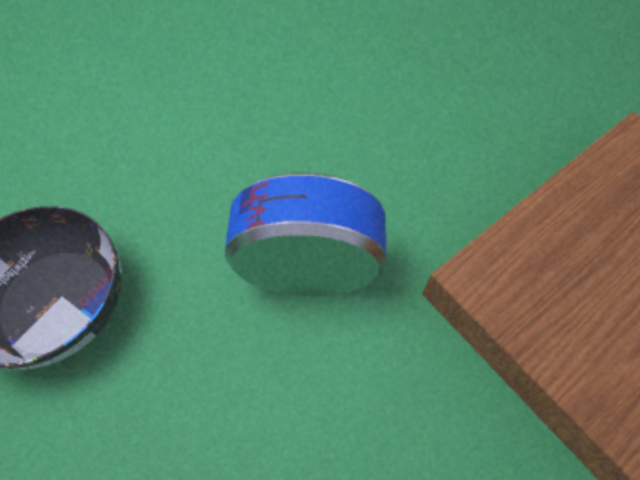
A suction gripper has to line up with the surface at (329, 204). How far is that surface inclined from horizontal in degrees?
About 16°.
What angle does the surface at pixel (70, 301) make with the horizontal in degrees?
About 0°.
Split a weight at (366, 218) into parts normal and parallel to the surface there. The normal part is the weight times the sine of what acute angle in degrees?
About 44°.
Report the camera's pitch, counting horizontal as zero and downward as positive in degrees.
About 63°.
